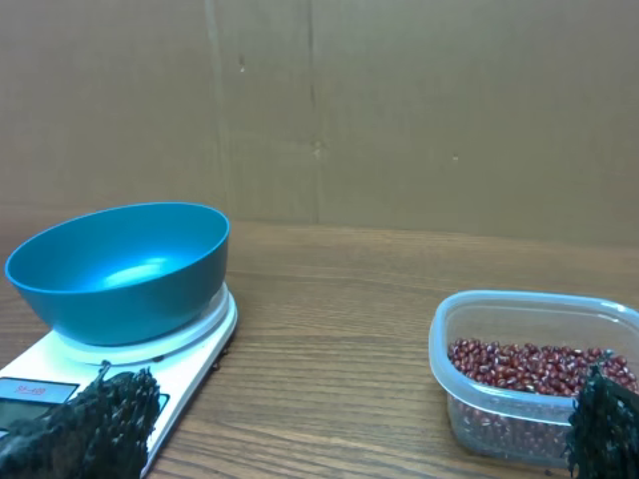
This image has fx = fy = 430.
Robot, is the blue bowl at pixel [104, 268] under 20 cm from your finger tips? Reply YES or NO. NO
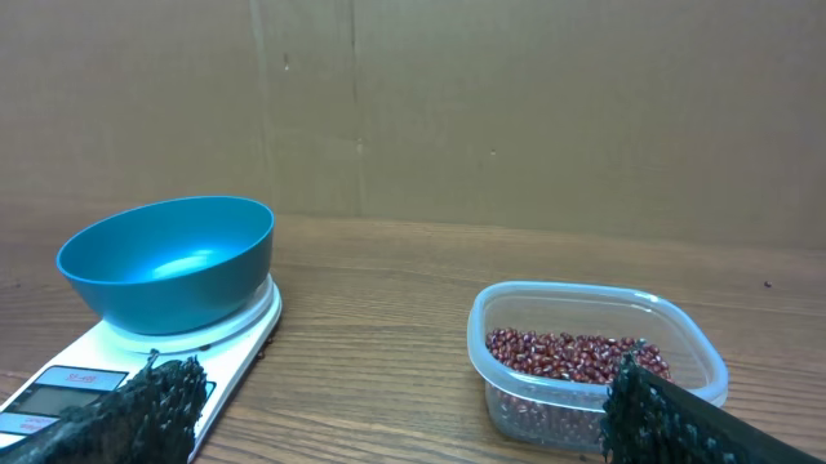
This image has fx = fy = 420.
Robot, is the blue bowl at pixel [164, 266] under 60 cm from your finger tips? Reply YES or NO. YES
